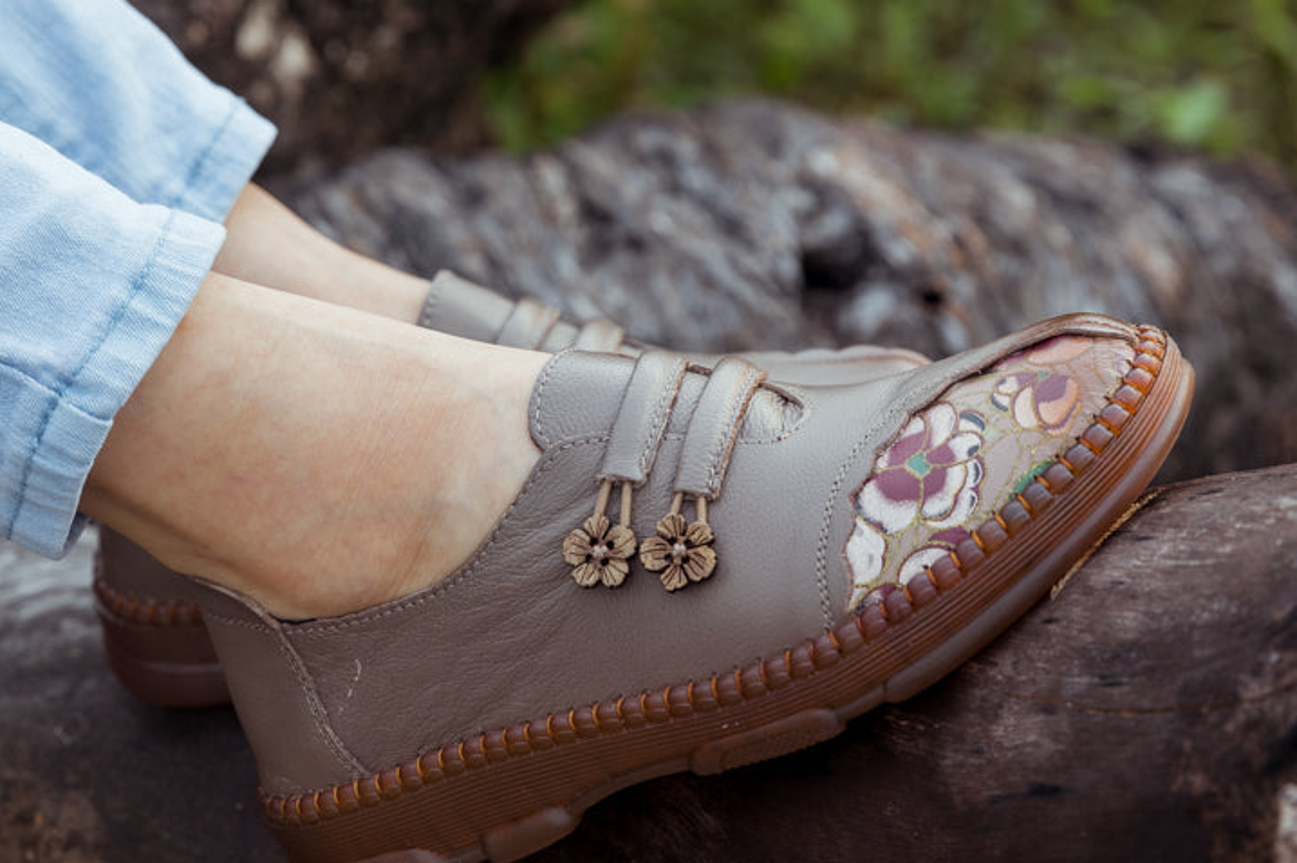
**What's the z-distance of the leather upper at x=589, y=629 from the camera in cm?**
59.2 centimeters

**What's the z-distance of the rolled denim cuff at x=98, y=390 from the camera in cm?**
58.5 centimeters

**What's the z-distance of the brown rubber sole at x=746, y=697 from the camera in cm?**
57.4 centimeters

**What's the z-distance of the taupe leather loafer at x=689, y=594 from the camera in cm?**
58.6 centimeters

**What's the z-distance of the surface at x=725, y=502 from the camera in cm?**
59.5 centimeters

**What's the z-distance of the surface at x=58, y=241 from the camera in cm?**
58.5 centimeters

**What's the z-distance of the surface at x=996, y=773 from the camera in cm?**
57.2 centimeters

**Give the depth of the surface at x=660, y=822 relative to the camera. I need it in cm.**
62.0 centimeters

